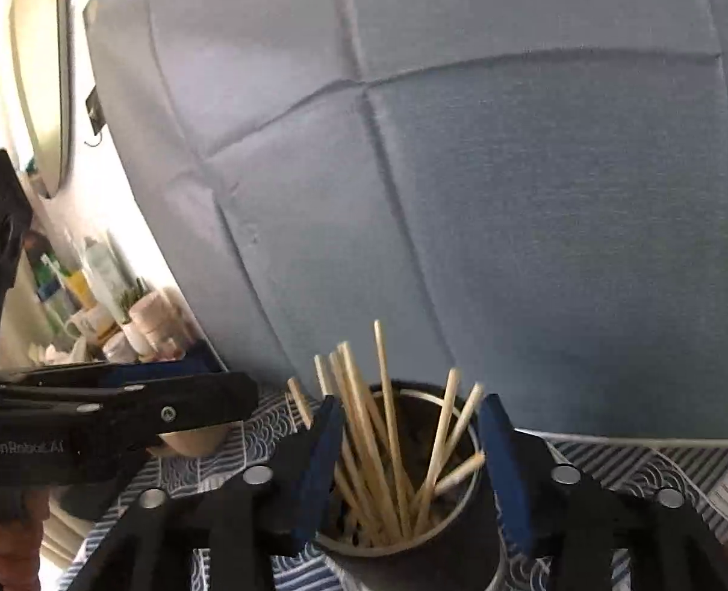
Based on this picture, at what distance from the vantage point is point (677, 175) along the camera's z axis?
13.5 centimetres

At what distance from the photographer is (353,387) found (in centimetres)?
19.6

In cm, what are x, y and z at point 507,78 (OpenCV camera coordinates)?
(7.1, -11.5, 15.9)

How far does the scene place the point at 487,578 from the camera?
0.183m

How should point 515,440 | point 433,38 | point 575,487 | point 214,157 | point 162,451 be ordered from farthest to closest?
point 162,451 → point 214,157 → point 433,38 → point 515,440 → point 575,487

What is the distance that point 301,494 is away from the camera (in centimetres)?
7.3

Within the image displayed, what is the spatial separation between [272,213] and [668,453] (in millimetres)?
407

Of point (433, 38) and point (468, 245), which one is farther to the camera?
point (468, 245)

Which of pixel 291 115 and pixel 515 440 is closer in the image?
pixel 515 440

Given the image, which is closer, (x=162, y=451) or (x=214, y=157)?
(x=214, y=157)

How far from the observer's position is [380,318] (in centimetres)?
31.0

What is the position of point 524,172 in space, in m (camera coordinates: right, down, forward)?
(0.087, -0.070, 0.184)

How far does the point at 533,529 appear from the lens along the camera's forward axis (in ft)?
0.183

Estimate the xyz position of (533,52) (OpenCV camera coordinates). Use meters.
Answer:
(0.081, -0.125, 0.143)

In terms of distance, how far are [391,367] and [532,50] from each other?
28.3 cm

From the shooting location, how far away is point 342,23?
0.181 meters

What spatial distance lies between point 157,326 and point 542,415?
512mm

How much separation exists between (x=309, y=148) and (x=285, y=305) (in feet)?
0.563

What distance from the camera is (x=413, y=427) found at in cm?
20.3

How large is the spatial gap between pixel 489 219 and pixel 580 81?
101 mm

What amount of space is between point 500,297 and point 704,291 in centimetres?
14.2

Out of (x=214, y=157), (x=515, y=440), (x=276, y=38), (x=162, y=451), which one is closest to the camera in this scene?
(x=515, y=440)

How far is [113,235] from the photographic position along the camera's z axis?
0.537 meters
